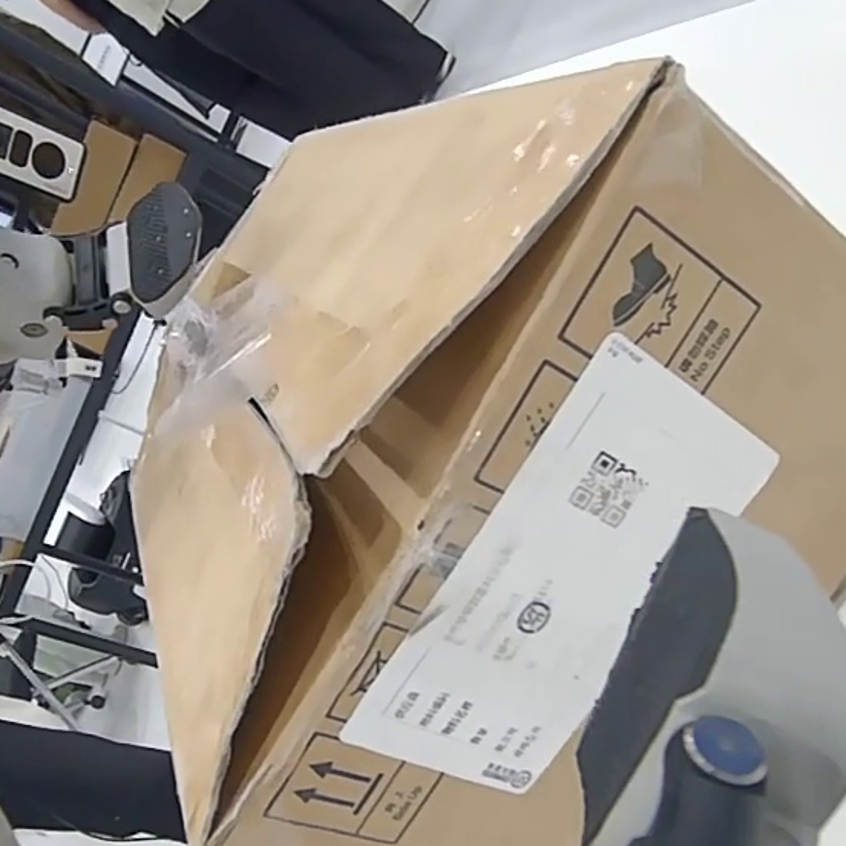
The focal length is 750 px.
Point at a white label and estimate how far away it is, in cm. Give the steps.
Position in the image: (504, 668)
Endpoints: (440, 772), (698, 393)
Span in pixels = √((698 − 440)² + (772 − 393)²) = 458 px
Physical span ≈ 13.2 cm
Distance from the camera = focal length × physical span ÷ span in pixels = 750 × 13.2 ÷ 458 = 21.6 cm
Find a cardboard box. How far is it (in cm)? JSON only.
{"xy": [374, 403], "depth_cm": 17.9}
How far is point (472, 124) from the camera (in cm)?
22.6
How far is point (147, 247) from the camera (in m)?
0.335
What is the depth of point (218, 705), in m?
0.227
